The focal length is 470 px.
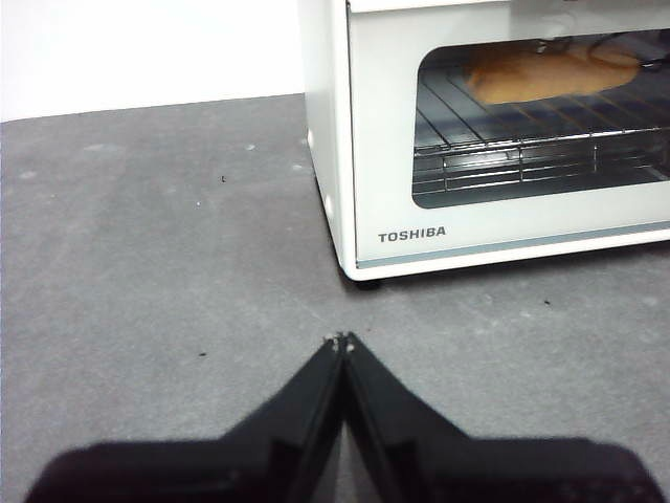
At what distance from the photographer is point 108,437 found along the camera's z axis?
24.2 cm

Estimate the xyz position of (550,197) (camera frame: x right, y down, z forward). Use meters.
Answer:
(0.125, -0.033, 0.289)

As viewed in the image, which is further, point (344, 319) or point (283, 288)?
point (283, 288)

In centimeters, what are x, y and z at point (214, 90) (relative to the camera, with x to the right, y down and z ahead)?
(-18.6, -23.2, 68.7)

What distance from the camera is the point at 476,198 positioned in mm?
282

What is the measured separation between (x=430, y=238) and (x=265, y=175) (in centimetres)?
24.1

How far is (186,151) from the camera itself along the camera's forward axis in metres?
0.541

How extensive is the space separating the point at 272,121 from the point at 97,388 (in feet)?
1.392

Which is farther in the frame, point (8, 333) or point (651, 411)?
point (8, 333)

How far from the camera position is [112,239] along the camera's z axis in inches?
15.52

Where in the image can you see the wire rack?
(523, 146)

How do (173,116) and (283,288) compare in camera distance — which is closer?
(283,288)

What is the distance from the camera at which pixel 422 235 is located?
0.290 m

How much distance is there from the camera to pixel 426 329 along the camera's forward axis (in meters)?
0.295

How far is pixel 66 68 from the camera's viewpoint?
25.15 inches

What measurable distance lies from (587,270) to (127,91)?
0.626 m

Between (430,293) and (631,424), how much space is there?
13.3 centimetres

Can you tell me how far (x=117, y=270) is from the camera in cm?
35.7
